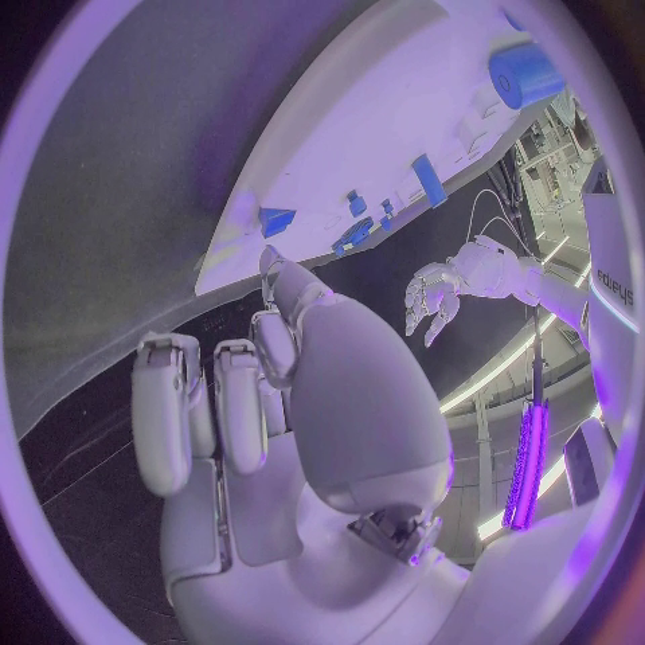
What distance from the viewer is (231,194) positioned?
0.081 meters

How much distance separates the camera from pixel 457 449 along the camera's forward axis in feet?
6.149

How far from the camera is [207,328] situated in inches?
23.63

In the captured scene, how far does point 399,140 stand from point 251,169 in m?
0.085

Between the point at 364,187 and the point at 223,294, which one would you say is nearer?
the point at 364,187

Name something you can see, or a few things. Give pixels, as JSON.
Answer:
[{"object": "small blue block", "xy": [278, 222]}]

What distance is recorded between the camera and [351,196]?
0.394ft

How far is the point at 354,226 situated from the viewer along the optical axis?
0.258 metres

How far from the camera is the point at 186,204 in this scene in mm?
67

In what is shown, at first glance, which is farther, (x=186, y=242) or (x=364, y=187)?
(x=364, y=187)

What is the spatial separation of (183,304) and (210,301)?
0.150 feet

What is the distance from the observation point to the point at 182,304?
0.147m

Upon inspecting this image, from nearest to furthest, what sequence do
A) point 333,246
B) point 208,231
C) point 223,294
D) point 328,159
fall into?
point 328,159 < point 208,231 < point 223,294 < point 333,246

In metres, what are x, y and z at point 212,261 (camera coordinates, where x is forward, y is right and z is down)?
(0.121, -0.078, -0.037)

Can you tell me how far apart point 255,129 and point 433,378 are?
4.097ft

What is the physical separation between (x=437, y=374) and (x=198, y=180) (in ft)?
4.176

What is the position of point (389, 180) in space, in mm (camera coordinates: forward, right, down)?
(138, 67, -104)

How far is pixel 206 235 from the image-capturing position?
0.098 m
